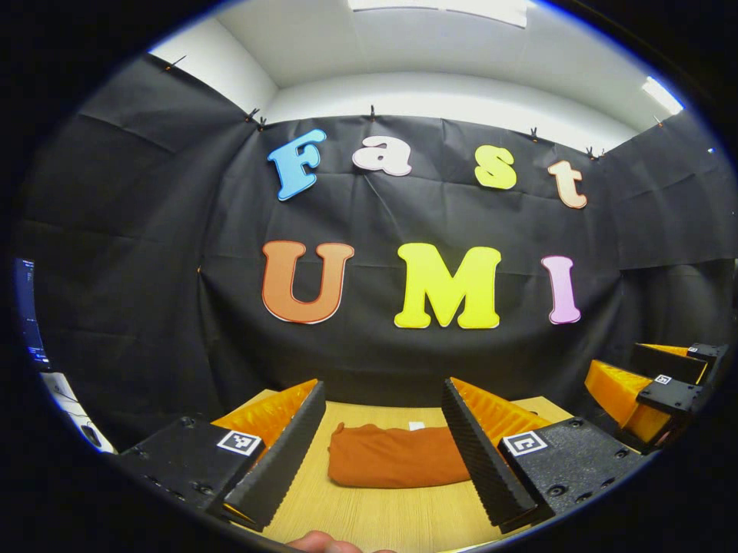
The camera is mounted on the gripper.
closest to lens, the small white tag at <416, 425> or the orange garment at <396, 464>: The orange garment.
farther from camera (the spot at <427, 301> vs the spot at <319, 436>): The spot at <427, 301>.
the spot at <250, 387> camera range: 30 inches.
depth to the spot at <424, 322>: 28 inches.
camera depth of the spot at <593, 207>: 27 inches.
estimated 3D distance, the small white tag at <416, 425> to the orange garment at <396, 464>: 9 inches.
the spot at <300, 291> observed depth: 30 inches.
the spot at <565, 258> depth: 27 inches.
